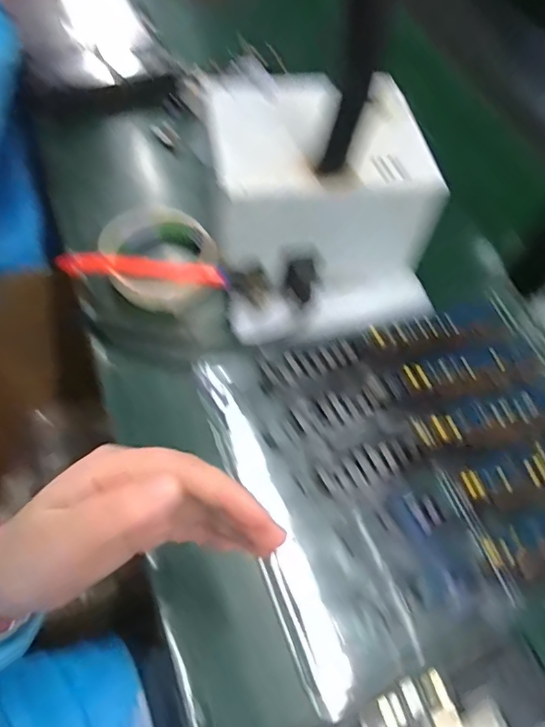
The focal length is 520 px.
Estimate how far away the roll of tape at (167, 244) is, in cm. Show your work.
Endpoints: (97, 248), (218, 248)
True size ≈ 9.8 cm
Apparent size = 218 - 97 = 121 px
Depth = focal length · true size / apparent size = 520 · 9.8 / 121 = 42.1 cm
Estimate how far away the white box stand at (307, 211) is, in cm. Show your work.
Endpoints: (318, 74), (318, 340)
True size ≈ 20.0 cm
Apparent size = 340 - 74 = 266 px
Depth = focal length · true size / apparent size = 520 · 20.0 / 266 = 39.1 cm
